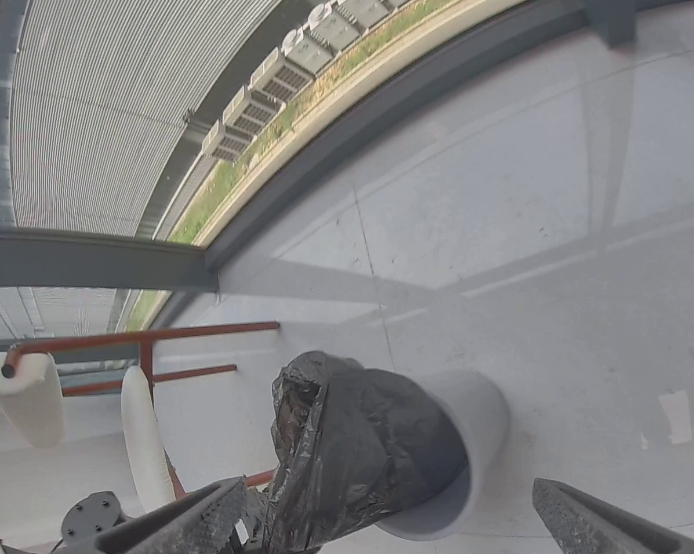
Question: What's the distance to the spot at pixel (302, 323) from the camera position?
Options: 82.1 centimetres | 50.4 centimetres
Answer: 82.1 centimetres

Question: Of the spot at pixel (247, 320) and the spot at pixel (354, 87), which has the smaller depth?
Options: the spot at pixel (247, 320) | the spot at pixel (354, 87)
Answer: the spot at pixel (354, 87)

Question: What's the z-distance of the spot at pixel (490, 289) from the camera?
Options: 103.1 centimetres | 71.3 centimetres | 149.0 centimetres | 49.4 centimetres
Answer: 49.4 centimetres

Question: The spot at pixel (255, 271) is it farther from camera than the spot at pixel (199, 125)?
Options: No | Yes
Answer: Yes

